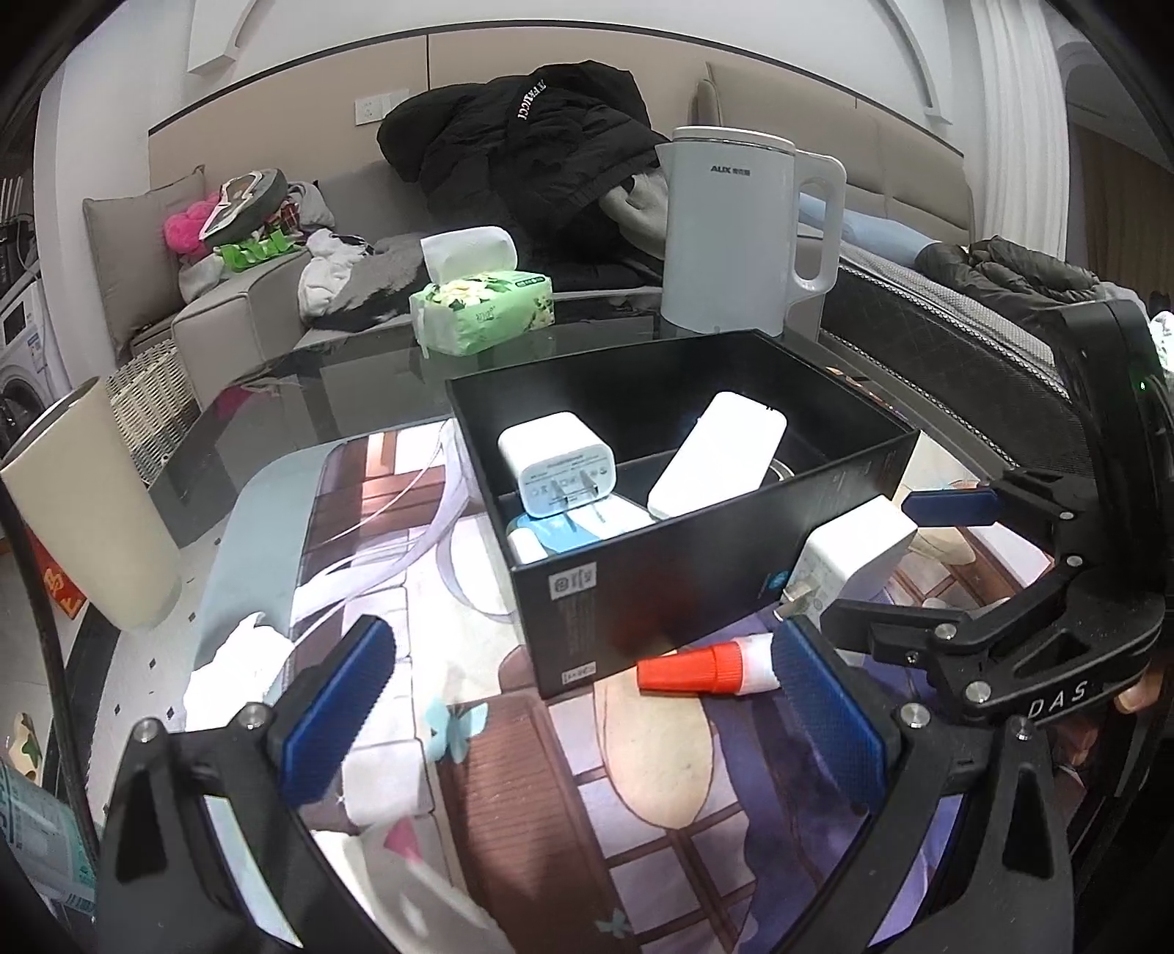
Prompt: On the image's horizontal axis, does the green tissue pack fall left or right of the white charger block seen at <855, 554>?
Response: left

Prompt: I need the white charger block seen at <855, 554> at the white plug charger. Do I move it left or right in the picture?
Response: left

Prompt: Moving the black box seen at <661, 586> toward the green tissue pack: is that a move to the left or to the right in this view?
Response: left

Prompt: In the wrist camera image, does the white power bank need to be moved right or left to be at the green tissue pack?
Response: left

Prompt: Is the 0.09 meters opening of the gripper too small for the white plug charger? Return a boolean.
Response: false

